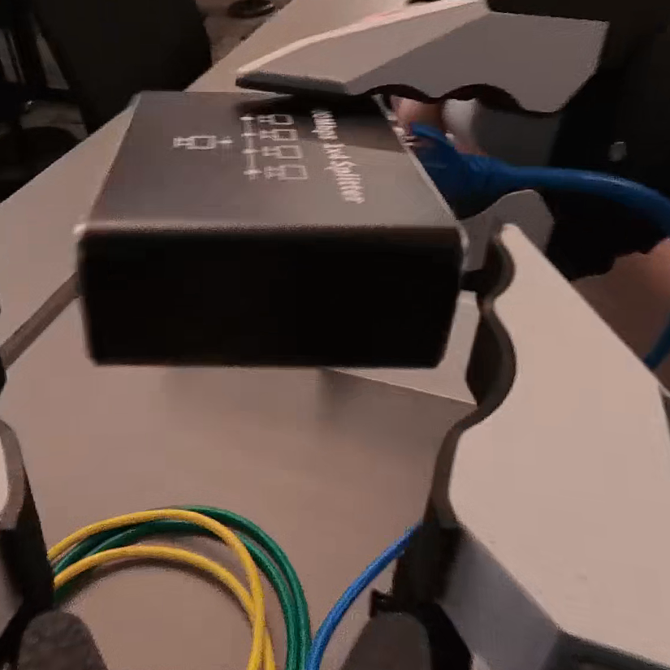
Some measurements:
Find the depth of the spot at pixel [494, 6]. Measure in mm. The camera is 166 mm from the spot at pixel [494, 6].
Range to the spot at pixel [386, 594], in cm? Approximately 38.0 cm.
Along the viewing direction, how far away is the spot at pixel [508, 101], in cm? Estimated at 18.4 cm.
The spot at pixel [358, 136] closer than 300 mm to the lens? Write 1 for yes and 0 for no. 1
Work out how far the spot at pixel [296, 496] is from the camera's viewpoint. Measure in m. 0.421 m, roughly.
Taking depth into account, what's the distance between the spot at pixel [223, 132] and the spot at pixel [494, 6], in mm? I'd say 82 mm.
